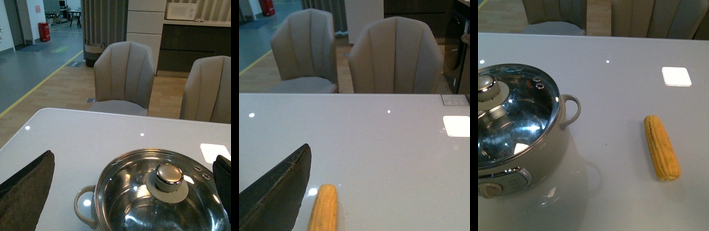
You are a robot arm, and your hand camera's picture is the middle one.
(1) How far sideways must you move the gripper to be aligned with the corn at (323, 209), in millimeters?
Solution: 110 millimeters to the left, more or less.
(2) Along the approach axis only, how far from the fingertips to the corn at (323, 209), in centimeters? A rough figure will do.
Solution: 16 centimeters or so.
